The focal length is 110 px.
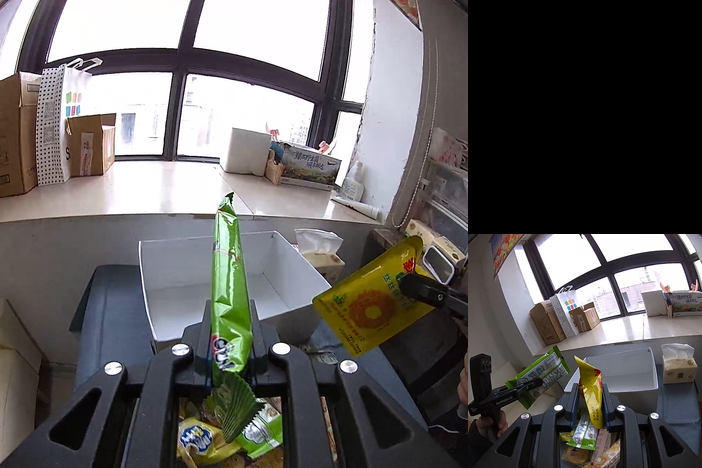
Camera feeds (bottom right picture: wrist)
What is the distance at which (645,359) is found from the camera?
0.388 metres

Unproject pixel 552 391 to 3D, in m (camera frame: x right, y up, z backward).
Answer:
(-0.296, -0.357, -0.922)

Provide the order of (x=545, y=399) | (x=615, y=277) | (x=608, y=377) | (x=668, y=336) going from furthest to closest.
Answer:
(x=545, y=399) → (x=615, y=277) → (x=608, y=377) → (x=668, y=336)

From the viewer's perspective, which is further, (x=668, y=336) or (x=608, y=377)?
(x=608, y=377)

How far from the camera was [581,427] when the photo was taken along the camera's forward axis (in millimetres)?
265

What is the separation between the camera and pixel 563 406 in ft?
0.260

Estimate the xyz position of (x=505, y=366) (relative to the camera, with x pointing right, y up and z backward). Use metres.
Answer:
(-0.970, -0.174, -1.088)

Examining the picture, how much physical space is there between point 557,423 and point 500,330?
151.2cm

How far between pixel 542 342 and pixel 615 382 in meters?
0.857

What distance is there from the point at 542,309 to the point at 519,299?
0.321 m

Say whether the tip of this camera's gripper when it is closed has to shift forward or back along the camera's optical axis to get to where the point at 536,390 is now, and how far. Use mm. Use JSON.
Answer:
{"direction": "forward", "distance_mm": 90}

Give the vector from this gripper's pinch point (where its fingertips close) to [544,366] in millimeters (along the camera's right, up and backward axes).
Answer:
(-97, 10, -113)

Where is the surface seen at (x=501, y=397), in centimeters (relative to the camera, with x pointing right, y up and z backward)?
(-13.7, -7.2, -12.8)

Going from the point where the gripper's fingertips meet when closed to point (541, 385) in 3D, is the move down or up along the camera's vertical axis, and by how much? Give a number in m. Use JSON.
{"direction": "down", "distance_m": 0.030}

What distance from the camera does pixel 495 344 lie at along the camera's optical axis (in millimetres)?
1045

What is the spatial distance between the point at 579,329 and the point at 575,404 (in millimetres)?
900

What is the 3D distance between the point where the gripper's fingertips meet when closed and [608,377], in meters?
0.390

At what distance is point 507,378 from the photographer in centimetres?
106.7

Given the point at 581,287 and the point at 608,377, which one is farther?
the point at 581,287

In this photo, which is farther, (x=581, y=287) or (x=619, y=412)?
(x=581, y=287)

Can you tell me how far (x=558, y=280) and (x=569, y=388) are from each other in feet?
3.977

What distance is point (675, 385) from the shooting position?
287mm

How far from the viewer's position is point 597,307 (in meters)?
1.045

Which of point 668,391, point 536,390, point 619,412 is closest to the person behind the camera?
point 619,412

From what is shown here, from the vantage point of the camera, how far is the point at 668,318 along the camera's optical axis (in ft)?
1.710

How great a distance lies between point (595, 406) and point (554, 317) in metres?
0.921

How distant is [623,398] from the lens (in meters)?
0.258
